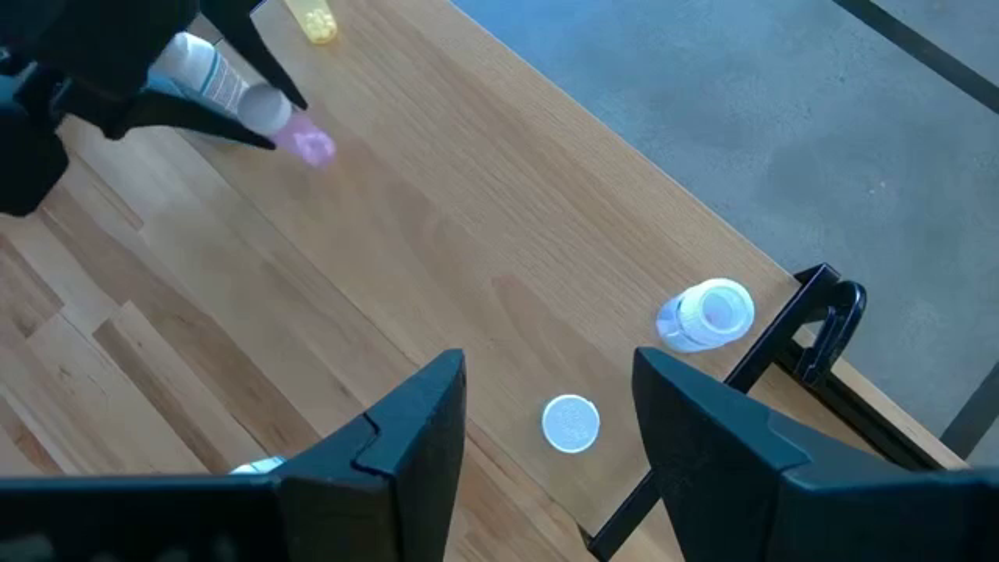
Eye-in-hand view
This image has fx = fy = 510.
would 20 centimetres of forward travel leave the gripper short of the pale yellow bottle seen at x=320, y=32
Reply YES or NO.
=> YES
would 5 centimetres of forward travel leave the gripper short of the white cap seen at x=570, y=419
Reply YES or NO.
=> YES
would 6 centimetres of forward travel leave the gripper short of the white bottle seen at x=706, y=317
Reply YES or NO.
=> YES
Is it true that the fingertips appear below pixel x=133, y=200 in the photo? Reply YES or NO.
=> YES
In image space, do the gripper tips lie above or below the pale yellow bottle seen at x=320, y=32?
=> below
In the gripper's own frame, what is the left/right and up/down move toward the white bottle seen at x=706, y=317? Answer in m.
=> 0.086 metres to the right; 0.047 metres down
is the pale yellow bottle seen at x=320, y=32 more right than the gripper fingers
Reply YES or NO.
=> NO
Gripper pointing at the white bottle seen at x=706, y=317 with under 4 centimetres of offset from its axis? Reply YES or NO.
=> NO
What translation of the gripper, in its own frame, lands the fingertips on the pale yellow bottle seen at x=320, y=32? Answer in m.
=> 0.138 metres to the left; 0.095 metres up; 0.284 metres forward
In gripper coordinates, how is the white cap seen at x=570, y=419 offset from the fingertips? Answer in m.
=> 0.018 metres to the right; 0.087 metres down; 0.104 metres forward
